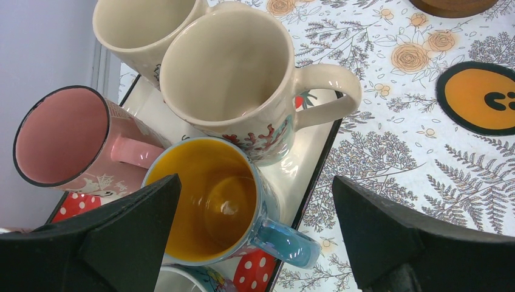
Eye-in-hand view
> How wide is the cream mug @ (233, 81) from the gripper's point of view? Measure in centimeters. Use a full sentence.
The width of the cream mug @ (233, 81) is 7.7 cm.
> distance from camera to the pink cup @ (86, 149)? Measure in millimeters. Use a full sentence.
The z-distance from the camera to the pink cup @ (86, 149) is 250 mm.
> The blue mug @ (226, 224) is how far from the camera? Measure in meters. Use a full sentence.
The camera is separated from the blue mug @ (226, 224) by 0.268 m.
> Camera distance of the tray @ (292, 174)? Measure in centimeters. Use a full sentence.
From the viewpoint of this photo, the tray @ (292, 174) is 27.8 cm away.
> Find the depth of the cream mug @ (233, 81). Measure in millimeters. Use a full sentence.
The cream mug @ (233, 81) appears at a camera distance of 249 mm.
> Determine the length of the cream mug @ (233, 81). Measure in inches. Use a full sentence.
Measured end to end, the cream mug @ (233, 81) is approximately 5.0 in.
